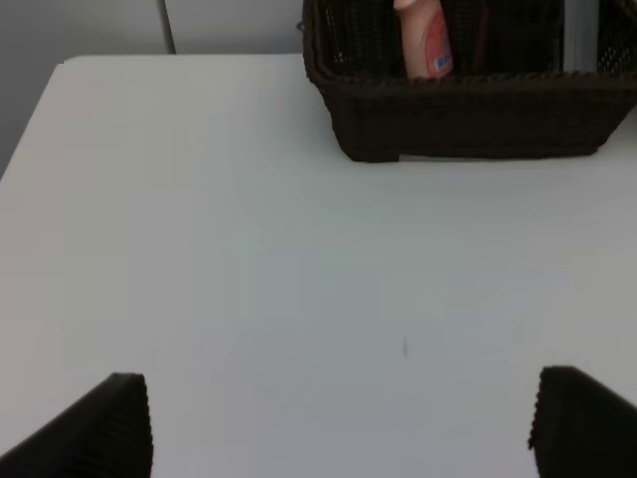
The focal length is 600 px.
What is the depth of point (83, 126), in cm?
58.3
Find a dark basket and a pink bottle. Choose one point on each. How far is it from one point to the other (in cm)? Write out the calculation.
Dark basket: pixel (530, 115), depth: about 49.4 cm
Pink bottle: pixel (425, 40), depth: about 56.8 cm
Difference across the image: about 11.2 cm
Depth difference = 56.8 - 49.4 = 7.4 cm
Distance = sqrt(difference across the image^2 + depth difference^2) = sqrt(11.2^2 + 7.4^2) = 13.4 cm
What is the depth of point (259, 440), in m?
0.38
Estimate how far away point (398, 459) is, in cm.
37.1
